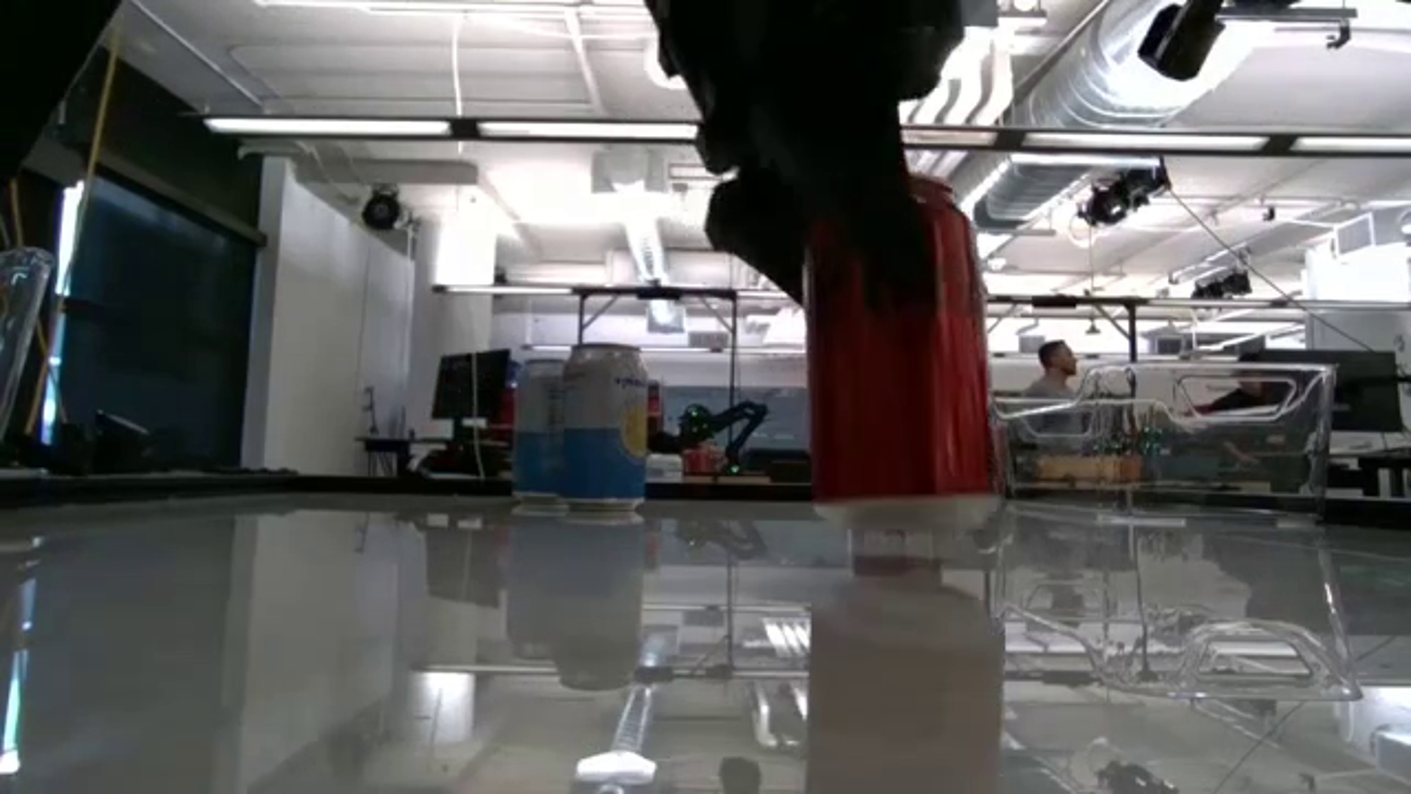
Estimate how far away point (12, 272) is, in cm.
39.1
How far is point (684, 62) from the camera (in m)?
0.281
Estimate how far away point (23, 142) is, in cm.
37.7
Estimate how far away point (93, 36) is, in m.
0.377
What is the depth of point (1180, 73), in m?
0.424
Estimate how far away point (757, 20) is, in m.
0.194
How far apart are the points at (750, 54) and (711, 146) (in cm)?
8.9
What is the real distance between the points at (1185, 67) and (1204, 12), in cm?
2.9
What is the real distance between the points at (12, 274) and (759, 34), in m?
0.439
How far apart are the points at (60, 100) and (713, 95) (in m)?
0.367
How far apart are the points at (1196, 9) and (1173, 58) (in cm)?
3.6
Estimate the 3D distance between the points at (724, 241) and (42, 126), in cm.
36.8
